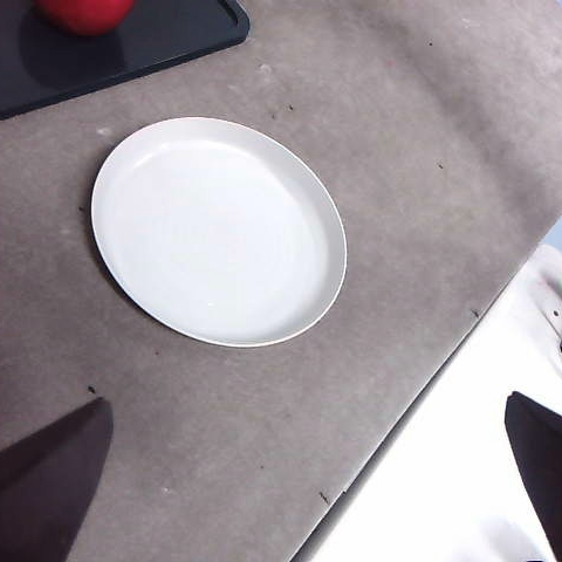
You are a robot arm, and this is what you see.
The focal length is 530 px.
Compared with the fingertips, the glossy red tomato sits off to the side by 166 millimetres left.
In the wrist camera image, the vertical offset of the glossy red tomato from the gripper's pointing line is 114 millimetres up.
Along the gripper's pointing direction, the glossy red tomato lies ahead of the fingertips by 331 millimetres.
